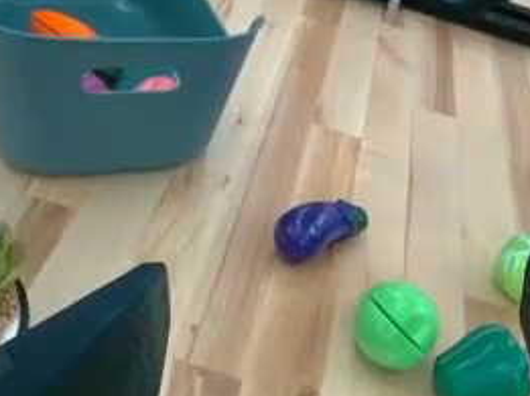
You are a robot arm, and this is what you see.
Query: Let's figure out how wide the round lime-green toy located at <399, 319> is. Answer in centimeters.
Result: 4.7 cm
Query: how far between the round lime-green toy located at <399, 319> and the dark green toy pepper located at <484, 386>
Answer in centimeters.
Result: 5.9 cm
